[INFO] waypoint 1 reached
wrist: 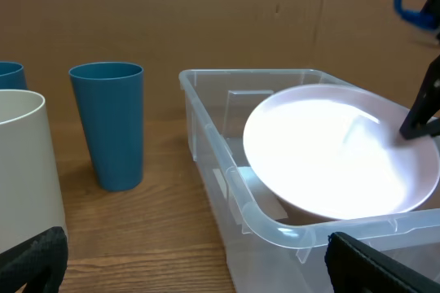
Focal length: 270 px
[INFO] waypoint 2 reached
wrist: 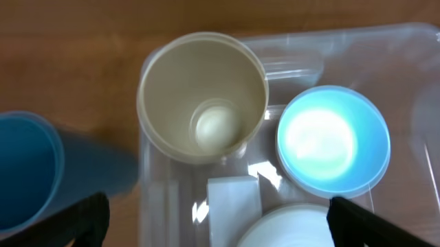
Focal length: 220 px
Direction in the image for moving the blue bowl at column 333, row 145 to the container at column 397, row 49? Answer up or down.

up

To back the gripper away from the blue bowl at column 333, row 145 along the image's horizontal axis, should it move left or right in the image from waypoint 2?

left

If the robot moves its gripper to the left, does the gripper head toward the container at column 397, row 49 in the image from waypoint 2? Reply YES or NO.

NO

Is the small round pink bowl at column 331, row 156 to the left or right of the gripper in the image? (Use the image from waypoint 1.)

right

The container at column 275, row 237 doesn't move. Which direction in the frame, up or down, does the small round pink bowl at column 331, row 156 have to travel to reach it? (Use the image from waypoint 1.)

down

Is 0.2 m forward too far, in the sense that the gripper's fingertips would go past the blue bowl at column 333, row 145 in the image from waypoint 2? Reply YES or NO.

YES

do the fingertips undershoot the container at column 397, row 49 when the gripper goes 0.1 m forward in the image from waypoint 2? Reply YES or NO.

YES

